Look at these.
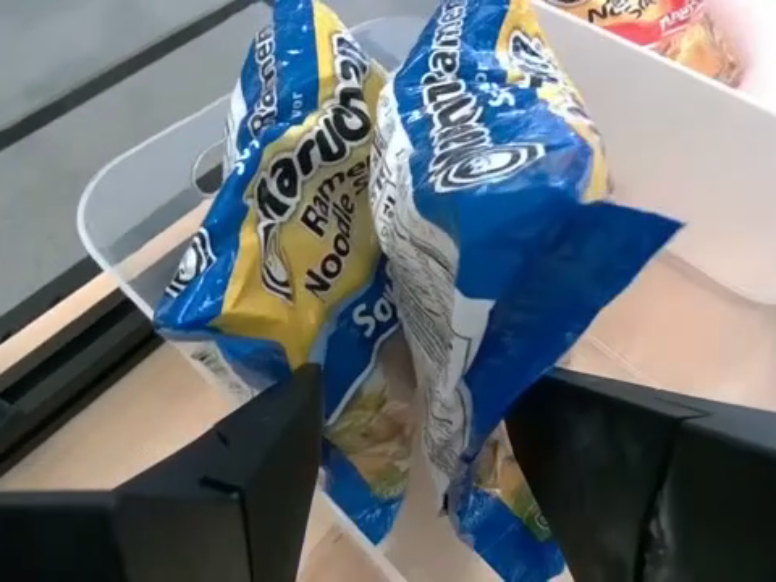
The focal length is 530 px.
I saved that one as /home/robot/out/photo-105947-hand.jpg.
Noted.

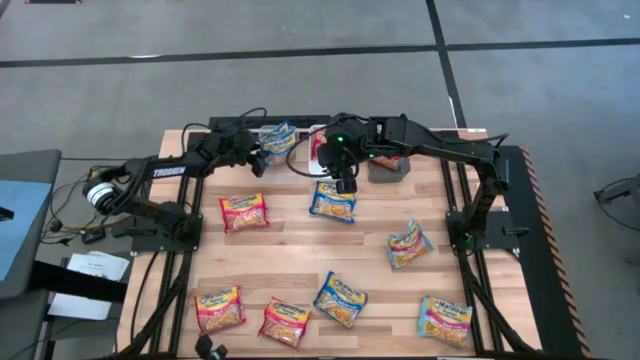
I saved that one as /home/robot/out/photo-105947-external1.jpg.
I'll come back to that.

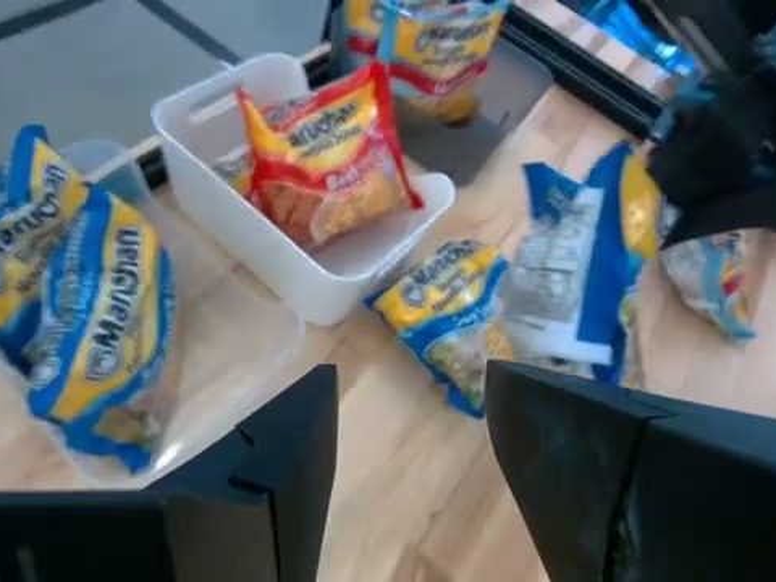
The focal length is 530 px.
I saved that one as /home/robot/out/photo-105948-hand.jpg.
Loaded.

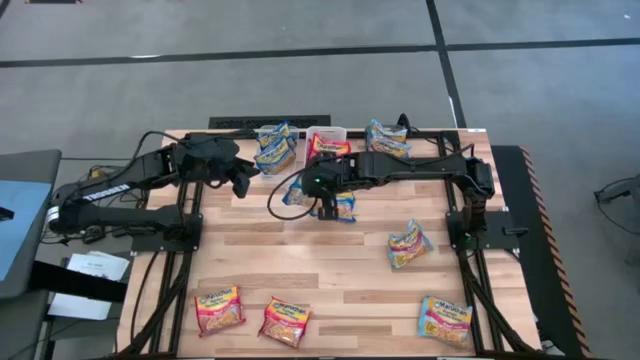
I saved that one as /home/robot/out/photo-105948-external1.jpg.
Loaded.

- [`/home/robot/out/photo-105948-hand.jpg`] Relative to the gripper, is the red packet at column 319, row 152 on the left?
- yes
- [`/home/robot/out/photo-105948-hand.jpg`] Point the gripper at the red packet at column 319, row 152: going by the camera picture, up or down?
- up
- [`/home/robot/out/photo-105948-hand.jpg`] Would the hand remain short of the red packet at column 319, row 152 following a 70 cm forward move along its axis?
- no
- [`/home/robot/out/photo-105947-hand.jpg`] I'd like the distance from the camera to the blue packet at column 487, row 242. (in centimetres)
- 7.0 cm
